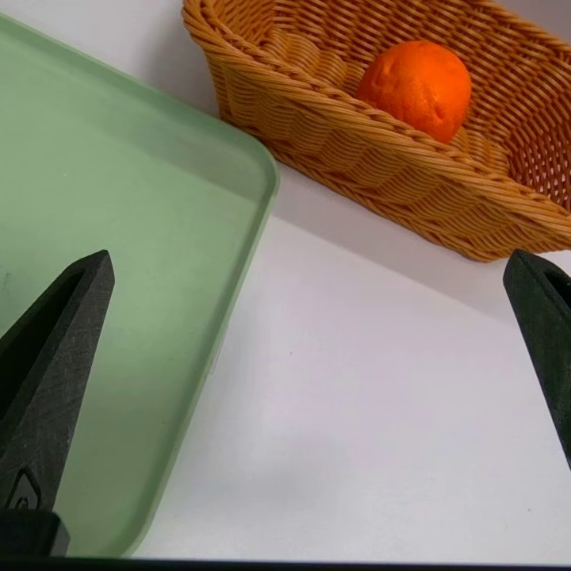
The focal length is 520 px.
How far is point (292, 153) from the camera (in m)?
0.339
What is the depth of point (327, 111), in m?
0.264
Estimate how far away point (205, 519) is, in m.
0.232
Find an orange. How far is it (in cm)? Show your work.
Position in the image: (415, 82)
Endpoints: (375, 59), (467, 107)
Apparent size = √((467 - 375)² + (107 - 59)²) = 104 px
Actual size ≈ 6.5 cm
Distance = focal length × actual size / apparent size = 520 × 6.5 / 104 = 32.5 cm
